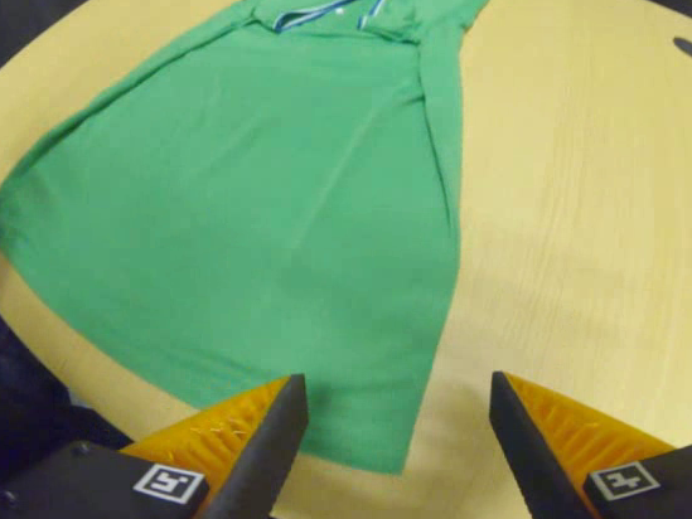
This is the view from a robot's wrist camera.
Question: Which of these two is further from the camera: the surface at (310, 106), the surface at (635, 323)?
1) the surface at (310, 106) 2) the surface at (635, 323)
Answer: 1

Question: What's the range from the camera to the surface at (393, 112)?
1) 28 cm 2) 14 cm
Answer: 1

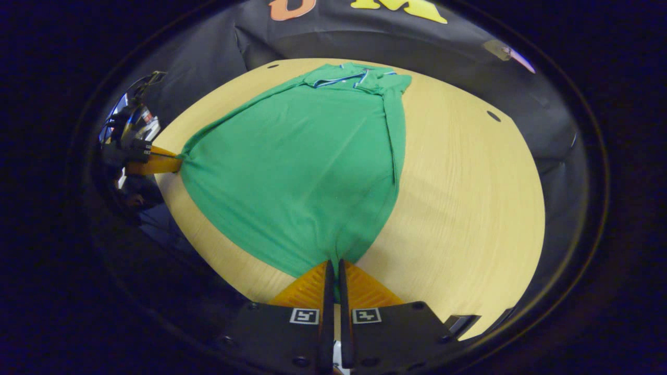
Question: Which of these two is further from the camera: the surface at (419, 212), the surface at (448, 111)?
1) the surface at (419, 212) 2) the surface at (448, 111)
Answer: 2

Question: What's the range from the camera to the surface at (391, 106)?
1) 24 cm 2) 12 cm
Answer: 1

